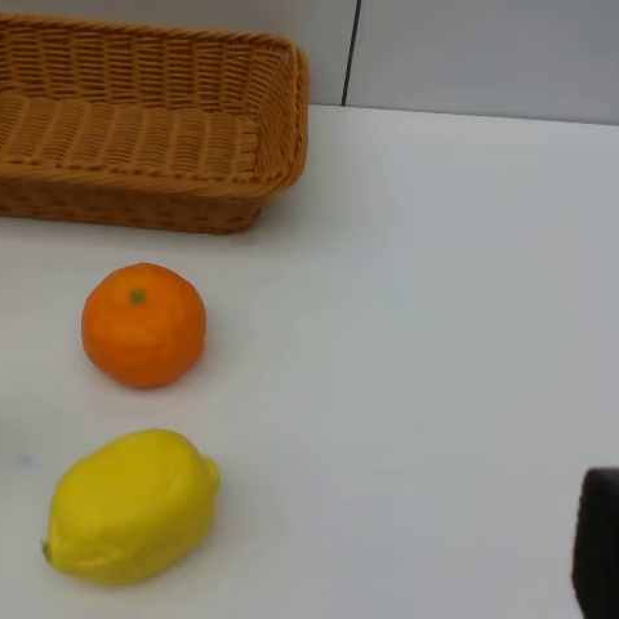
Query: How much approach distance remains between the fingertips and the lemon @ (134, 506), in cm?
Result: 19.6 cm
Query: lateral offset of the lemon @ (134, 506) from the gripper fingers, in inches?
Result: Left by 2.2 in
